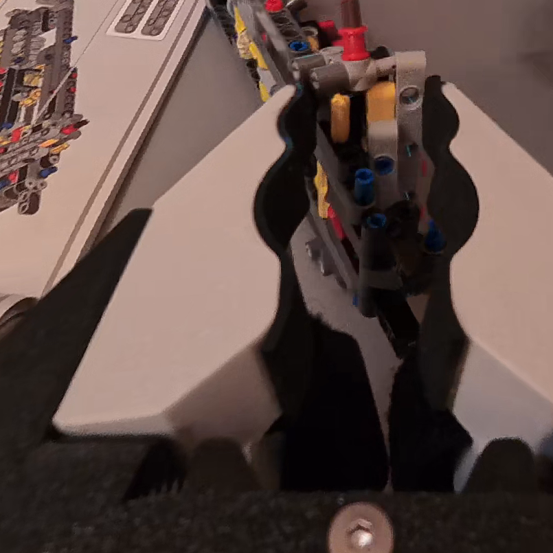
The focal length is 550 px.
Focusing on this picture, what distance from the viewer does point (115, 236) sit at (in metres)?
0.10

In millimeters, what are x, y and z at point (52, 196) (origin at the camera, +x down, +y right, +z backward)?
(-35, -89, -242)

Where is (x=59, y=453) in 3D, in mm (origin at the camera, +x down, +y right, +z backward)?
(18, -22, -71)

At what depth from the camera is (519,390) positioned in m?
0.07

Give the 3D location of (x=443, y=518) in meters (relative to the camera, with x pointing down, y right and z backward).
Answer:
(0.022, 0.016, -0.055)

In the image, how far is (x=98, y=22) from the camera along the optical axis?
295mm

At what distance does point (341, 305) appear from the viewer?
209 mm

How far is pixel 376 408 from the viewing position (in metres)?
0.19

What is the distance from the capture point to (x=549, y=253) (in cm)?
8.2

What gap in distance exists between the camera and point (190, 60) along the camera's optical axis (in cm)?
27.8

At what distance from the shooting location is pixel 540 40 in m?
0.26

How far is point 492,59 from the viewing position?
25.8cm
